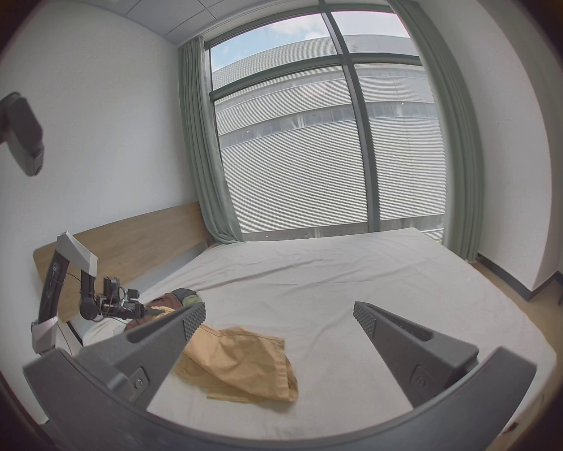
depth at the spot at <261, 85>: 1273 millimetres
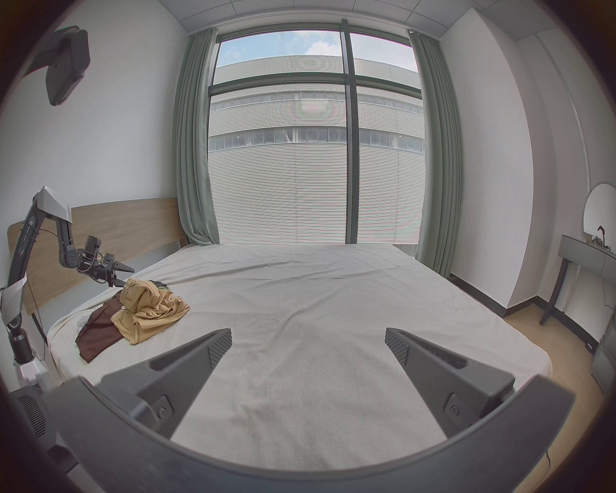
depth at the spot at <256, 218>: 1518 millimetres
